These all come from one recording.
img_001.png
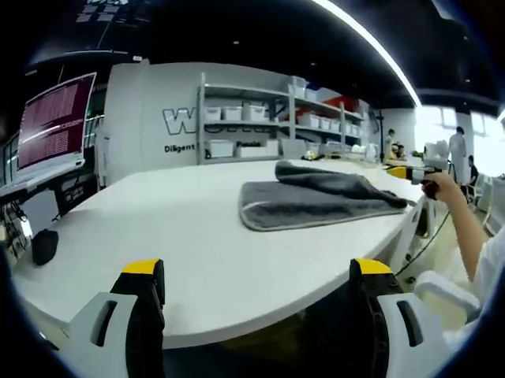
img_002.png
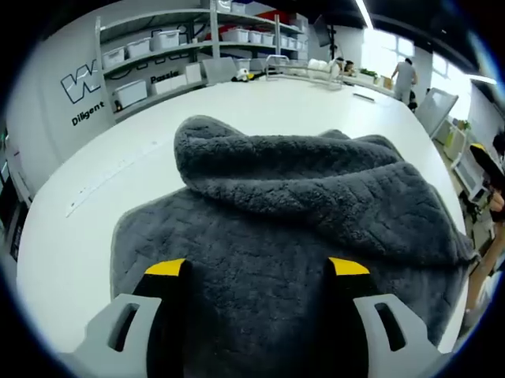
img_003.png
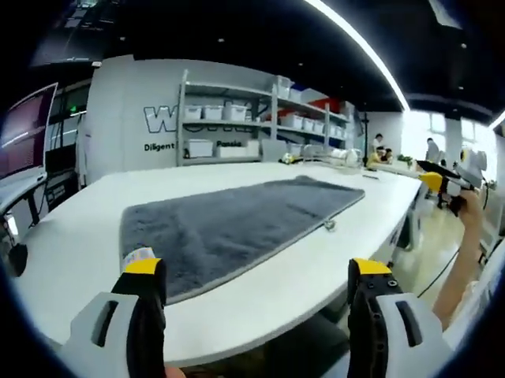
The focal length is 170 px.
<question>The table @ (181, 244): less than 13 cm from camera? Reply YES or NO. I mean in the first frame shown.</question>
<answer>NO</answer>
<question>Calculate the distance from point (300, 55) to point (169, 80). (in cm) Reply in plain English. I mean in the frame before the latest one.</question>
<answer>roughly 327 cm</answer>
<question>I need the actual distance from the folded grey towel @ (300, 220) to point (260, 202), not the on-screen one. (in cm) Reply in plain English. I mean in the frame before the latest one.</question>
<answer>Approximately 4 cm.</answer>
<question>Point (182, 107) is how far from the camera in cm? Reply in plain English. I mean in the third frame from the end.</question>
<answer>243 cm from the camera.</answer>
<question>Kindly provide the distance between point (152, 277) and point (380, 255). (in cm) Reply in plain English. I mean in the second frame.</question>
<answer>I'd say 17 cm.</answer>
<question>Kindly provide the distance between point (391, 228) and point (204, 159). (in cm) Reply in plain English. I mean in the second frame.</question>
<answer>18 cm or so.</answer>
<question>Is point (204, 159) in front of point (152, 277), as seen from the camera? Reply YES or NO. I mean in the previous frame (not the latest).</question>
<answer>NO</answer>
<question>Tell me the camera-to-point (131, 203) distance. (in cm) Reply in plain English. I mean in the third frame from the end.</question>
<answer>The camera is 35 cm from point (131, 203).</answer>
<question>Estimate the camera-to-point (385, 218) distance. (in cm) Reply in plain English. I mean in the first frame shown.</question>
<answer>24 cm.</answer>
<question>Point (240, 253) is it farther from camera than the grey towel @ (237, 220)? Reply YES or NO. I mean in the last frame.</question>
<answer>NO</answer>
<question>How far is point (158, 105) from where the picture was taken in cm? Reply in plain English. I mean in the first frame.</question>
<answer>Maybe 222 cm.</answer>
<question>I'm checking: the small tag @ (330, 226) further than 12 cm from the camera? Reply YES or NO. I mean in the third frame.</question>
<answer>YES</answer>
